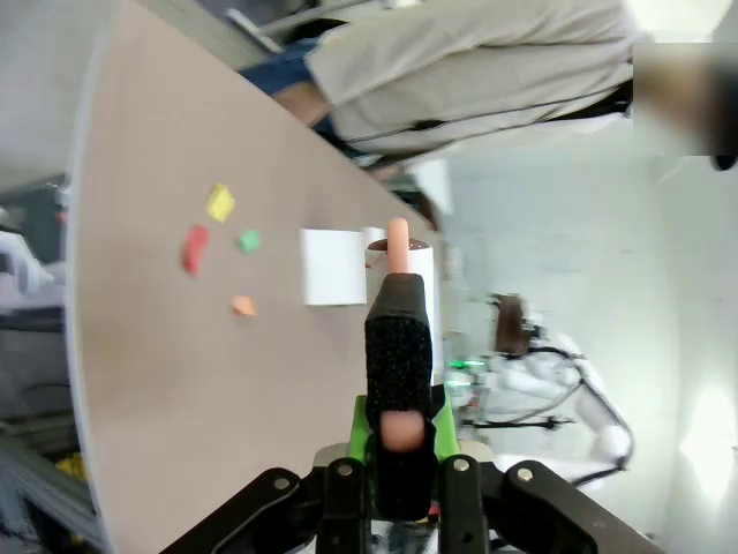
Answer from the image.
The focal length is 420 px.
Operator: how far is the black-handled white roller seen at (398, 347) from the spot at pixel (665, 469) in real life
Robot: Approximately 13.9 ft.
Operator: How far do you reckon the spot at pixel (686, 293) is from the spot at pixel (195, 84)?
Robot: Approximately 11.7 ft.
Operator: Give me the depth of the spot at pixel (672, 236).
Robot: Approximately 9.4 ft.
